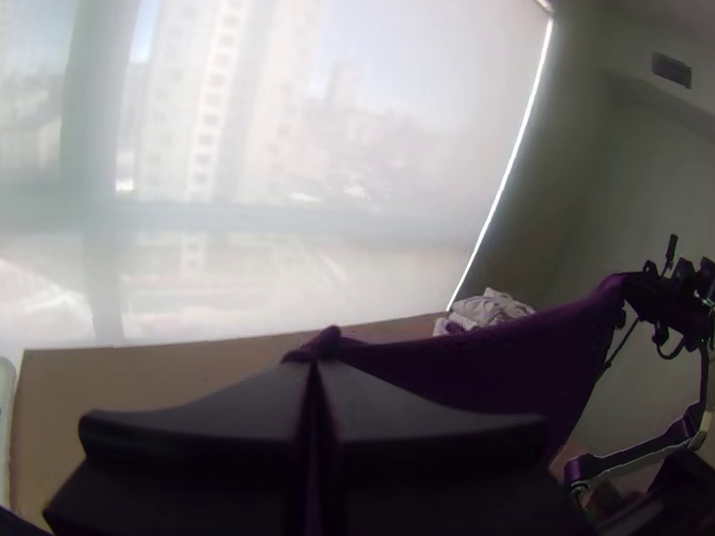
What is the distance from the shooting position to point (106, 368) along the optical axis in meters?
0.512

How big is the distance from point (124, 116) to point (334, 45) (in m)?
0.512

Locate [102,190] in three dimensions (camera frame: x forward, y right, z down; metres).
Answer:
(0.610, -0.574, -0.185)

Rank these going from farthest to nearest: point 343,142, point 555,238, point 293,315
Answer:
1. point 555,238
2. point 293,315
3. point 343,142

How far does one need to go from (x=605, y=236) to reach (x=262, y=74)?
1844 millimetres

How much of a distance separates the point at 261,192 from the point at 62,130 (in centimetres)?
52.3

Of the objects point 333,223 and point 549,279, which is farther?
point 549,279

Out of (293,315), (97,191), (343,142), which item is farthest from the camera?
(293,315)

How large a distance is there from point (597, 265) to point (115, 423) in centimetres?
209.3

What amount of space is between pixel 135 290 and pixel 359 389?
3.007 ft

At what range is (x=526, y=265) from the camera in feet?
5.493

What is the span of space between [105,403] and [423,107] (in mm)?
1059

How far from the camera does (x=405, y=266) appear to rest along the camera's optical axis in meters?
1.222

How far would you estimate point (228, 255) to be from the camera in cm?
87.3

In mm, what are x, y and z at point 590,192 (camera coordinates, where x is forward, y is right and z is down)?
(1602, 1351, -431)

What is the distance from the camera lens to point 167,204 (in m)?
0.717

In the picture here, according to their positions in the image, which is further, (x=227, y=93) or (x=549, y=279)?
(x=549, y=279)

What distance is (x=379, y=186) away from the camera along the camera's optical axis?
0.986 metres

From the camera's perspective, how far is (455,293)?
1.467m

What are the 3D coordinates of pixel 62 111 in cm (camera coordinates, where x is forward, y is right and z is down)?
(46.4, -60.8, -34.4)

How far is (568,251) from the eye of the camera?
1749 mm

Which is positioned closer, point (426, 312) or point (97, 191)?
point (97, 191)

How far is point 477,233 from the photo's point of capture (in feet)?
4.368
